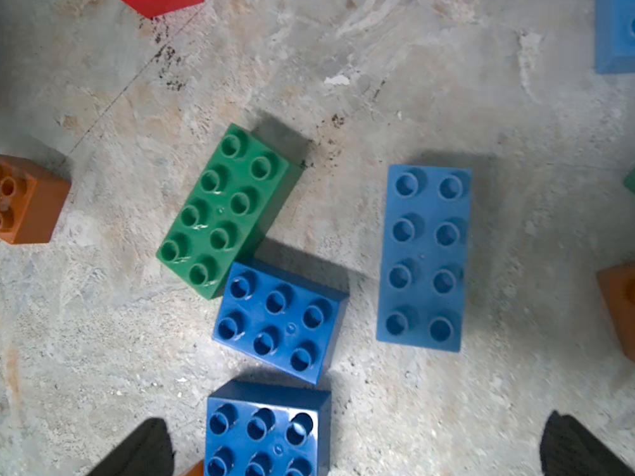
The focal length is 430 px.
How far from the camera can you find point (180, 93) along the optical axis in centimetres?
20.7

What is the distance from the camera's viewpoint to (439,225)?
6.12 inches

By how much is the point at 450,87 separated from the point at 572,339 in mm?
107

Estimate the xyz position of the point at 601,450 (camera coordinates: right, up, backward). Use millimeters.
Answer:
(55, -38, -82)

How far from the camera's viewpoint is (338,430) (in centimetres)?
19.1

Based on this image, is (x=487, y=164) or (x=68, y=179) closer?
(x=487, y=164)

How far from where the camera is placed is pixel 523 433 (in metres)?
0.172

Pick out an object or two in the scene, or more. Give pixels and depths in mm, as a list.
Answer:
- dark blue six-stud brick [268,438]: 179 mm

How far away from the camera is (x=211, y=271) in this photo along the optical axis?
0.181 meters

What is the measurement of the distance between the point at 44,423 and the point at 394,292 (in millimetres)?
186

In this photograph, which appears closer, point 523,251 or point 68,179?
point 523,251

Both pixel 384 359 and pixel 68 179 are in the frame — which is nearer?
pixel 384 359

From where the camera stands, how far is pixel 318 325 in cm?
16.8

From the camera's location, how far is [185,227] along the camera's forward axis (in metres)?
0.181

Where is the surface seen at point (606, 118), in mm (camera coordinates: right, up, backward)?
(116, 45, -161)

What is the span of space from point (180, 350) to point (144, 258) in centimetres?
4.4

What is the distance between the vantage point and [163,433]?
0.102 m

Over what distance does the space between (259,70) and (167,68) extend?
0.048 metres
